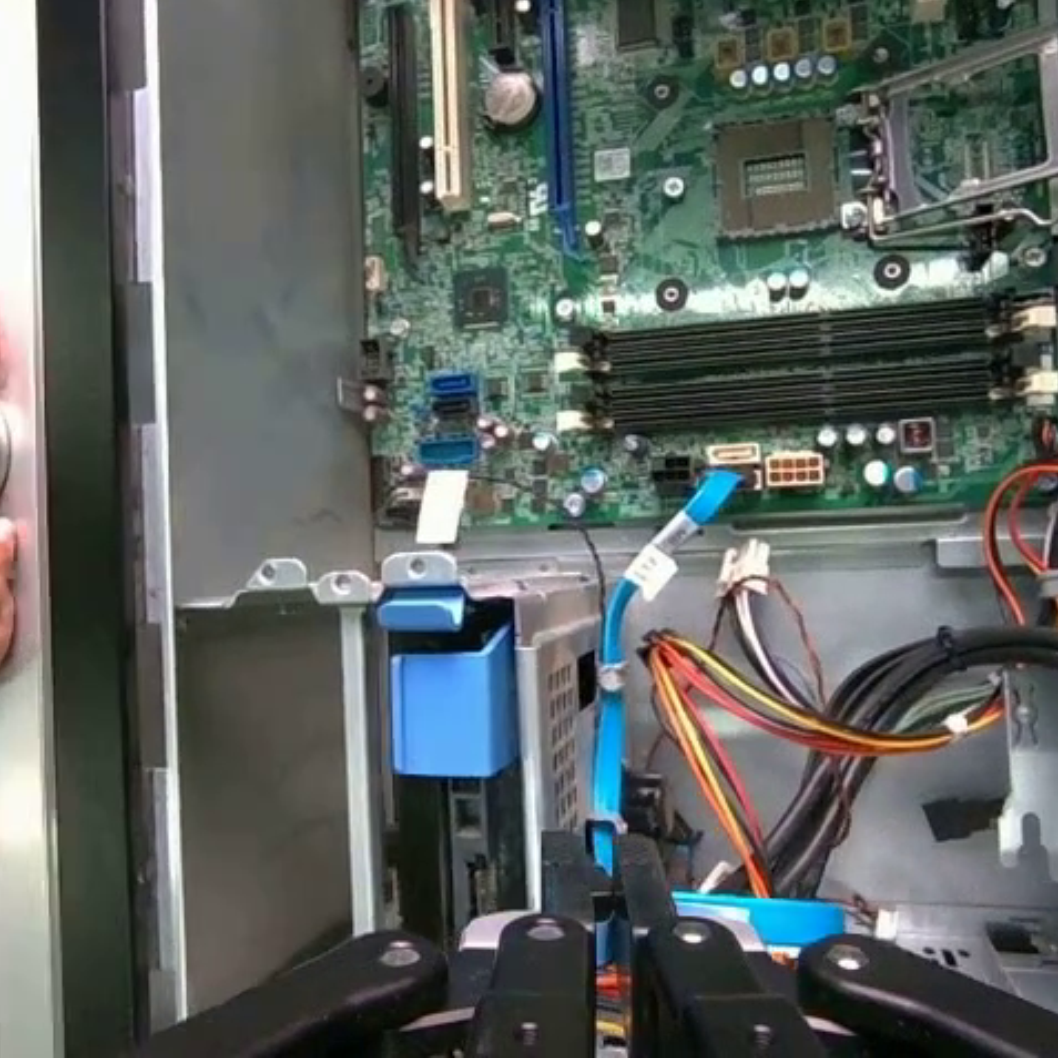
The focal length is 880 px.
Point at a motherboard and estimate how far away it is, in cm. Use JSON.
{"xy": [686, 236], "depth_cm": 31.5}
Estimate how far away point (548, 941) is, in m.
0.109
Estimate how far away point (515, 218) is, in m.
0.329
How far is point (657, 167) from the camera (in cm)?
31.8
